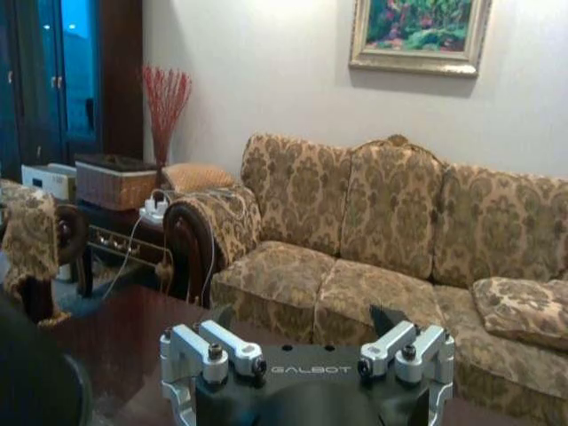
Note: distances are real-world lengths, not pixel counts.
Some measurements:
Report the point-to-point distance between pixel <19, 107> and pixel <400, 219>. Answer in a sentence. In the real scene, pixel <19, 107> and pixel <400, 219> are separated by 10.7ft, point to point.
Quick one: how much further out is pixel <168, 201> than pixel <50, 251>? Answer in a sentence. Along the optical axis, pixel <168, 201> is offset behind pixel <50, 251> by 2.0ft.
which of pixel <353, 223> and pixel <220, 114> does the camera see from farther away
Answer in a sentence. Of the two, pixel <353, 223> and pixel <220, 114>, the farther is pixel <220, 114>.
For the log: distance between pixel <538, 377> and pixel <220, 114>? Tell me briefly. A string stretched from pixel <538, 377> to pixel <220, 114> would measure 7.4ft.
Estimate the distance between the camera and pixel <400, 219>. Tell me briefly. The range from the camera to pixel <400, 219> is 5.7ft.
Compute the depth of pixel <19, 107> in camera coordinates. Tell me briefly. Along the camera's viewing axis, pixel <19, 107> is 8.4ft out.
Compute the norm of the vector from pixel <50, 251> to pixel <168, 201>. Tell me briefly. A string stretched from pixel <50, 251> to pixel <168, 201> would measure 2.2ft.
